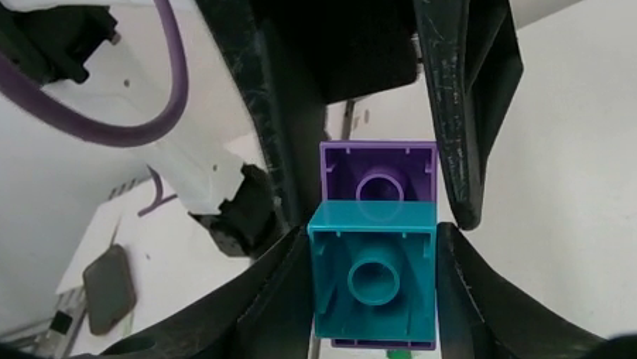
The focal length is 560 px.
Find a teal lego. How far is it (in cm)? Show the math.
Pixel: (373, 246)
Edge pixels: (372, 201), (372, 339)
Apparent size = 339 - 201 = 138 px
Real size ≈ 3.6 cm
Distance from the camera = focal length * real size / apparent size = 560 * 3.6 / 138 = 14.6 cm
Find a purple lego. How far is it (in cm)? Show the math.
Pixel: (360, 171)
Edge pixels: (322, 171), (435, 171)
Apparent size = 435 - 322 = 113 px
Real size ≈ 3.1 cm
Distance from the camera = focal length * real size / apparent size = 560 * 3.1 / 113 = 15.4 cm
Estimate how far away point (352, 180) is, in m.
0.159
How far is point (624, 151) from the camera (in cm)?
52.5
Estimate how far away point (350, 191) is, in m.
0.160
